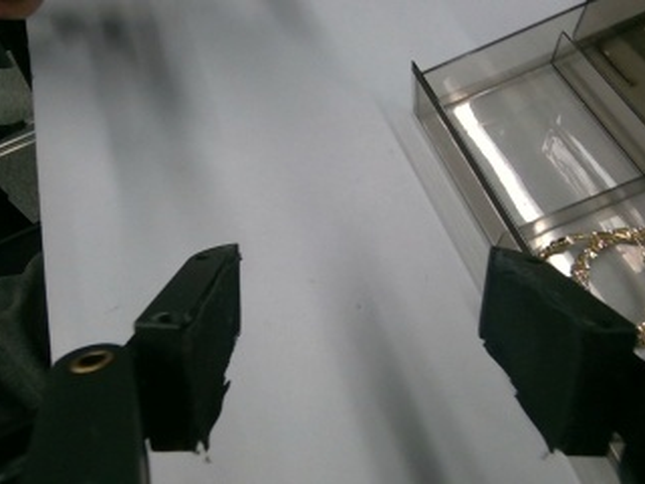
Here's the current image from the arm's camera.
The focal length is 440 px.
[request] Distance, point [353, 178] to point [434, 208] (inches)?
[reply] roughly 1.5 inches
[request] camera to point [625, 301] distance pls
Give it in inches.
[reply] roughly 6.2 inches
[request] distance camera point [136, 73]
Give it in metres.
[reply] roughly 0.252 metres
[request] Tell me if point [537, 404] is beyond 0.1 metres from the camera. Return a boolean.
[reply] false
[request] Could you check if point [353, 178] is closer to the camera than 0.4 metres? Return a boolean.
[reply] true
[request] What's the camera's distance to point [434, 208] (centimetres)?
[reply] roughly 18.5 centimetres
